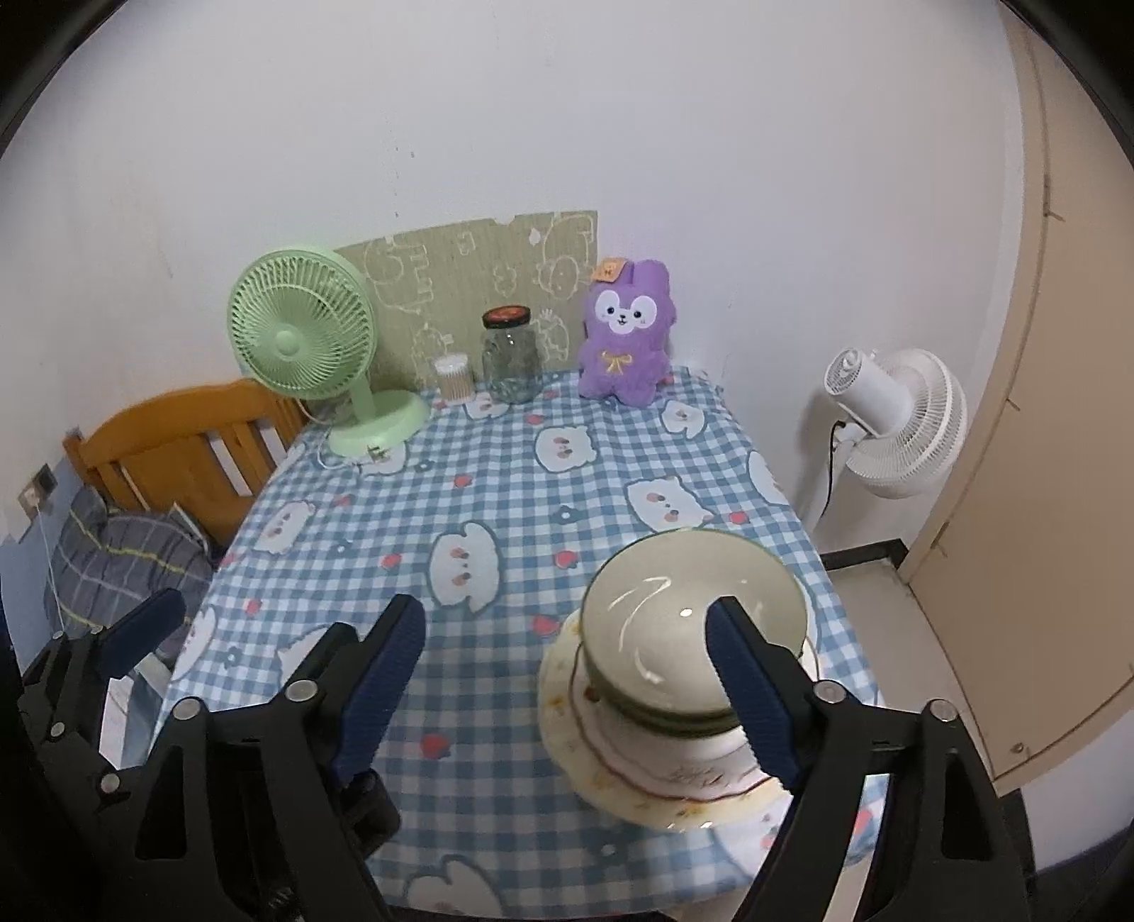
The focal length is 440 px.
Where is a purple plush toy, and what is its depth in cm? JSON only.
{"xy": [628, 315], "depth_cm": 58.6}
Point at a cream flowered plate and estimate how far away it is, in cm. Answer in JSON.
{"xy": [651, 779], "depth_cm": 22.1}
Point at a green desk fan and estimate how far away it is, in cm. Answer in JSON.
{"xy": [301, 312], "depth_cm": 40.6}
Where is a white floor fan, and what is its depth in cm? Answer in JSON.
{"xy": [907, 427], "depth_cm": 57.0}
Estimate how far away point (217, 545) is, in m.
0.895
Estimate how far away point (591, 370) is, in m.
0.630
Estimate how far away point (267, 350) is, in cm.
42.9
